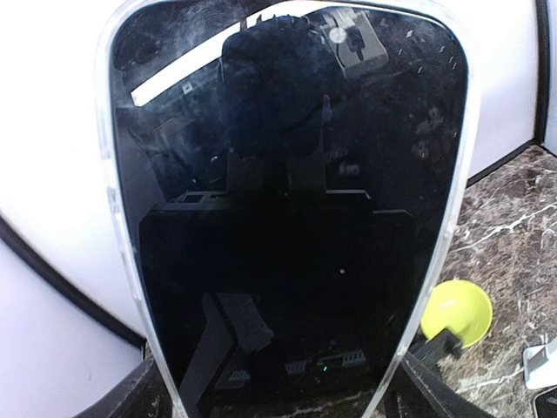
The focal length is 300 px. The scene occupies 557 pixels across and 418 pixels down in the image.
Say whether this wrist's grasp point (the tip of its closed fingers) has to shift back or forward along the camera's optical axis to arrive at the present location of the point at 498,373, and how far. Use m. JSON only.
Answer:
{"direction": "forward", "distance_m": 0.212}

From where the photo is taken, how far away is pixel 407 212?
0.07 m

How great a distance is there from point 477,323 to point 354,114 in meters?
0.46

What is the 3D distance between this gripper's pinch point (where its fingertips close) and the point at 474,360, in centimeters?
42.7

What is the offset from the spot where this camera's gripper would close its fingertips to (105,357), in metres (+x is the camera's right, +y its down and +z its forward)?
(-0.366, 0.268, 0.439)

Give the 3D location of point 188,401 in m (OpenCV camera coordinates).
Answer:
(-0.028, 0.064, 0.084)

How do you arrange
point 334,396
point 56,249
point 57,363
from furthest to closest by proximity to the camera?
point 56,249 > point 57,363 > point 334,396

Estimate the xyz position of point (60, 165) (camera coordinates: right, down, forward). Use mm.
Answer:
(-339, -73, 394)

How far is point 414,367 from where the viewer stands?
2.87 inches

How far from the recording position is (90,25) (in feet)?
0.98

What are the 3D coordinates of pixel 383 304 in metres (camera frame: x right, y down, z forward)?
(0.029, 0.025, 0.072)

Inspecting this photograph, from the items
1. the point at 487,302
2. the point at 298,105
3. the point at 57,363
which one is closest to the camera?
the point at 298,105

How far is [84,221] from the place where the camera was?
18.11 inches

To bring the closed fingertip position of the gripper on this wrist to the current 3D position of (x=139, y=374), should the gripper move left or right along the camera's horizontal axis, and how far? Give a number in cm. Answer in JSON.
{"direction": "left", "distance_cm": 4.1}

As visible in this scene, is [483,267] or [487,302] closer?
[487,302]

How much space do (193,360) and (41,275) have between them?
59.1cm

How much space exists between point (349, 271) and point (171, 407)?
0.08m

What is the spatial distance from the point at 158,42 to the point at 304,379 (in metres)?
0.10

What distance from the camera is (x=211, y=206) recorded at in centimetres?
6.3

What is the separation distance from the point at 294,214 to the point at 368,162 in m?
0.02

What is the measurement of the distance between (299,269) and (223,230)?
2.0 centimetres

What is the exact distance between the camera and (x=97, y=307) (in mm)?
565

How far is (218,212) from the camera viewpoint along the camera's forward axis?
64 millimetres

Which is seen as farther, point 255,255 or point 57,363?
point 57,363

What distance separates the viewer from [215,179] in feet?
0.20

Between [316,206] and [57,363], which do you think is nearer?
[316,206]

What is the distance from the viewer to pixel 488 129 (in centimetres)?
54.1
